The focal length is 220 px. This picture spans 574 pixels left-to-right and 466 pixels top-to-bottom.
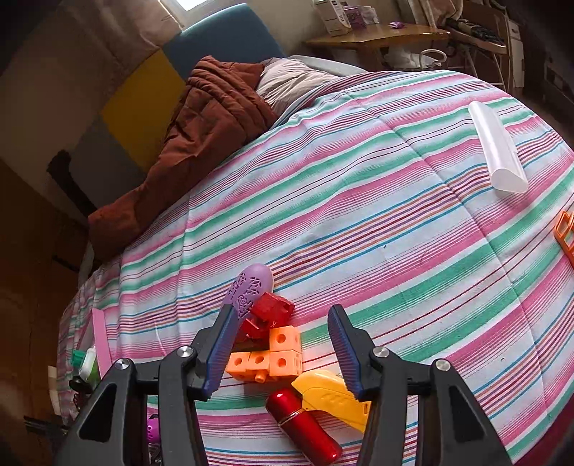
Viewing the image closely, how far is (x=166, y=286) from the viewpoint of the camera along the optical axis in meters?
0.276

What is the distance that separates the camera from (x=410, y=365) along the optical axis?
0.071m

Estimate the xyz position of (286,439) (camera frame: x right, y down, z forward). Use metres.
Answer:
(0.003, 0.154, 0.130)

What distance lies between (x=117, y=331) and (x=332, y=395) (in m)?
0.373

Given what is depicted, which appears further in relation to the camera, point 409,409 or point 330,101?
point 330,101

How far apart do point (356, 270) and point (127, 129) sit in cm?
97.9

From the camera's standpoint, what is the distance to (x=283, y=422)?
120 millimetres

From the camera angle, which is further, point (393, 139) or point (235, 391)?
point (393, 139)

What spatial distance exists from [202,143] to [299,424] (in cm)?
41.7

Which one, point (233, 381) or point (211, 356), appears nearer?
point (211, 356)

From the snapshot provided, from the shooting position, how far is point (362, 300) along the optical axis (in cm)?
16.6

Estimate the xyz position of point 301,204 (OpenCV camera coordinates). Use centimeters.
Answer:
(2.1, -5.0, 23.9)

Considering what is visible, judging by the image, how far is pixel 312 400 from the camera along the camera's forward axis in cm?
12.0

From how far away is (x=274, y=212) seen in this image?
0.253 m

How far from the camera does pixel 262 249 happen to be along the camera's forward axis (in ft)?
0.769

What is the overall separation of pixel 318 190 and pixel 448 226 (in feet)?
0.471

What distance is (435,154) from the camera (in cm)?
19.0

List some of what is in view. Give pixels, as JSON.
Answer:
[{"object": "clear plastic tube", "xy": [497, 152]}, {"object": "orange rack", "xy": [566, 233]}]
